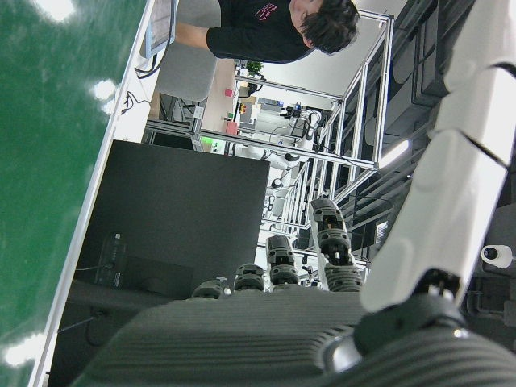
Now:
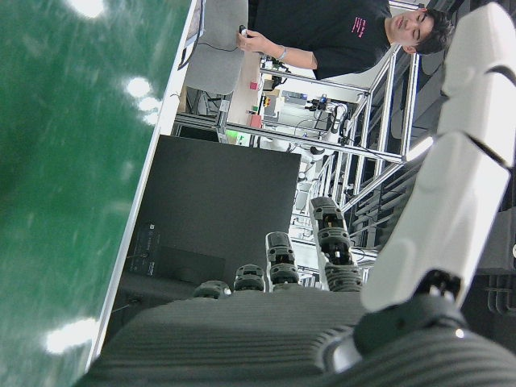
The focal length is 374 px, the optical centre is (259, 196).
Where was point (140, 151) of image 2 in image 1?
[89, 156]
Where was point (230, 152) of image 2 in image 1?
[200, 159]
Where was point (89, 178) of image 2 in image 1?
[23, 185]
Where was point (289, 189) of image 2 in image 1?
[260, 196]
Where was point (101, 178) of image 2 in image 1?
[40, 185]
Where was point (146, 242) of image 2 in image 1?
[111, 252]
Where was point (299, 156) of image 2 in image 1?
[269, 163]
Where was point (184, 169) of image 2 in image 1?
[151, 176]
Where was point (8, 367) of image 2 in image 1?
out of view
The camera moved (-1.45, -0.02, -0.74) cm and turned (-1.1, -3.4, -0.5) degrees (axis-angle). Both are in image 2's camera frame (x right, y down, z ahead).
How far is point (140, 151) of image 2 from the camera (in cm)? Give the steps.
In image 1: (89, 156)
Lens distortion: small
Without the rotation = (89, 156) rotated by (1.1, 3.4, 0.5) degrees = (115, 148)
Shift in x = 115 - 140 = -25 px
Pixels from centre = 115 - 259 = -144 px
Depth = (focal length * move right - pixels from centre * move ahead) / shift = (374 * (-1.45) - (-144) * (-0.74)) / (-25) = (-542.3 - 106.56) / (-25) = -648.86 / (-25) = 26.0 cm
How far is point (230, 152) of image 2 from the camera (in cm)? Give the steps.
In image 1: (200, 159)
Lens distortion: small
Without the rotation = (200, 159) rotated by (1.1, 3.4, 0.5) degrees = (223, 152)
Shift in x = 223 - 230 = -7 px, too small to triangulate
Estimated depth ≈ 69.2 cm
